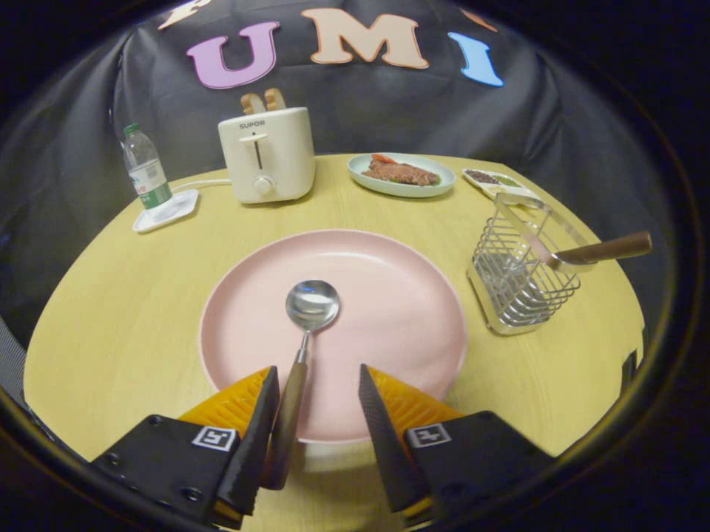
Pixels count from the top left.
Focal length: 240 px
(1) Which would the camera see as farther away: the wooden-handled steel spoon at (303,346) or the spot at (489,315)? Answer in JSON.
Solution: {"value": "spot at (489,315)"}
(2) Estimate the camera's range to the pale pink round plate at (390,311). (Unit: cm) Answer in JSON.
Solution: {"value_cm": 20.2}
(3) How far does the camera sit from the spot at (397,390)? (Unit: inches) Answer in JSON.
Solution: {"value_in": 4.3}
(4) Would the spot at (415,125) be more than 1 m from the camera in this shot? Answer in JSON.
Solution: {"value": false}
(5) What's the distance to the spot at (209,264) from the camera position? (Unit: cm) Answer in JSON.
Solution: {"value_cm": 25.1}
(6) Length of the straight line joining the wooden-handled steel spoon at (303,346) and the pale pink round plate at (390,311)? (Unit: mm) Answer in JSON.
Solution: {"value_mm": 82}
